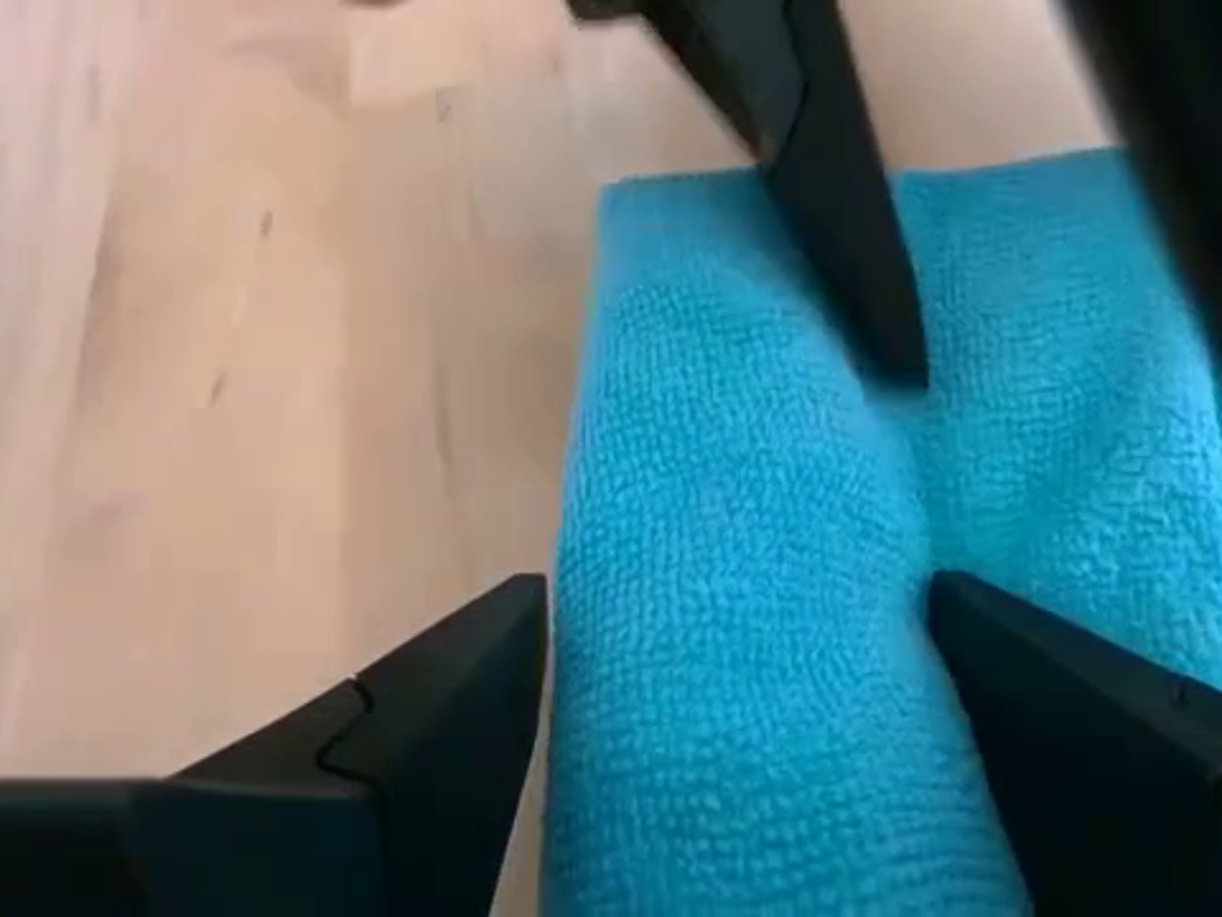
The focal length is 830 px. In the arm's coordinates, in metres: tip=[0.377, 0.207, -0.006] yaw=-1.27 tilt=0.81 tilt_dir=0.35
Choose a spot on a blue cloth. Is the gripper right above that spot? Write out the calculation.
Blue cloth: at (767, 788)
Where the gripper would land: (755, 602)
Gap right in the picture ≈ 0.000 m
Gap up in the picture ≈ -0.024 m
Picture right, in the arm's axes = (cos(yaw), sin(yaw)) = (cos(-1.27), sin(-1.27)) = (0.296, -0.955)
Picture up, in the arm's axes = (-sin(yaw), cos(yaw)) = (0.955, 0.296)
Move = gap right × picture right + gap up × picture up = 0.000 × (0.296, -0.955) + (-0.024) × (0.955, 0.296) = (-0.023, -0.007) m
New position = tip + move = (0.377, 0.207) + (-0.023, -0.007) = (0.354, 0.200) m
Length of the move = √((-0.023)² + (-0.007)²) = 0.024 m
Lined up (within 0.02 m)? 0.024 ≥ 0.02, so no
